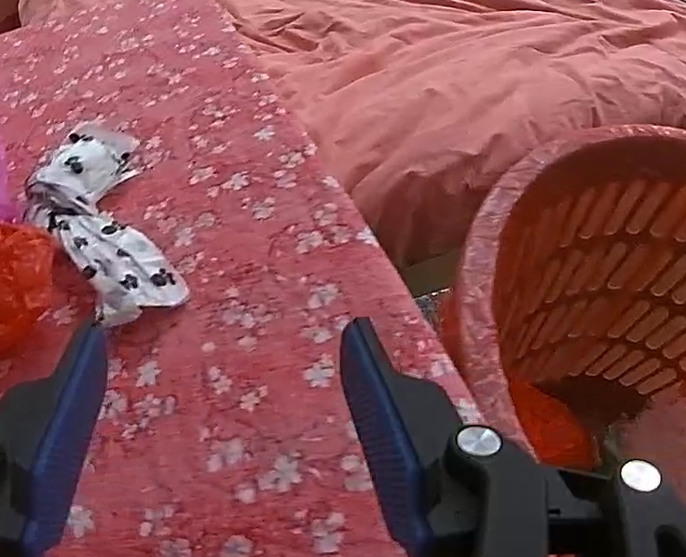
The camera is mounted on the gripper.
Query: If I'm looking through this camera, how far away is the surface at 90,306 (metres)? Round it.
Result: 0.22 metres
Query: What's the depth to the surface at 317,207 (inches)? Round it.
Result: 10 inches
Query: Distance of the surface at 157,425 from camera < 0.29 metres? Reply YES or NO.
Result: YES
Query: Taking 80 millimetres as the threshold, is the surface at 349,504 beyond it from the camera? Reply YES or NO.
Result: YES
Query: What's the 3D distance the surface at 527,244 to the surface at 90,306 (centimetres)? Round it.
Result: 23 centimetres
